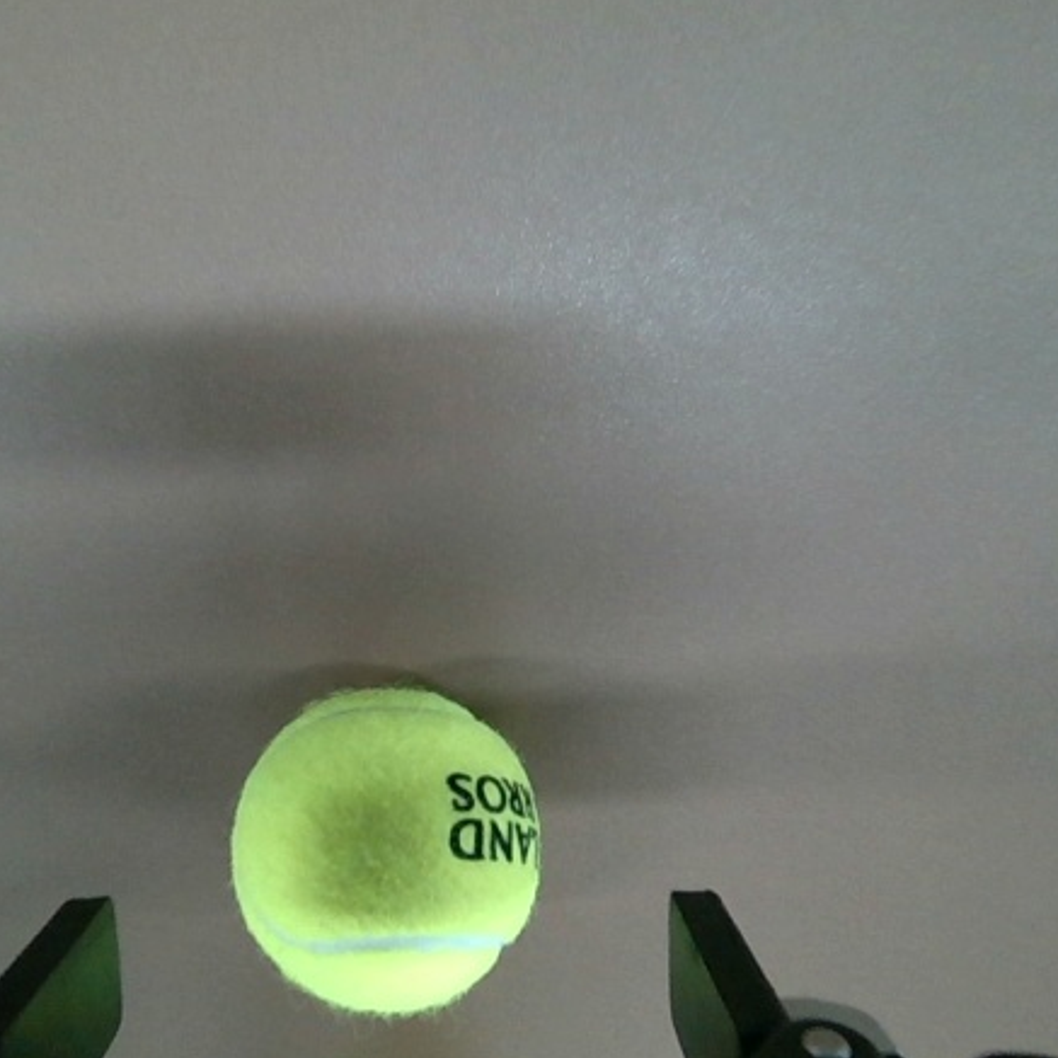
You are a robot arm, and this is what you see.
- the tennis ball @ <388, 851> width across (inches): 2.6
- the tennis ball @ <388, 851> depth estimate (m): 0.186
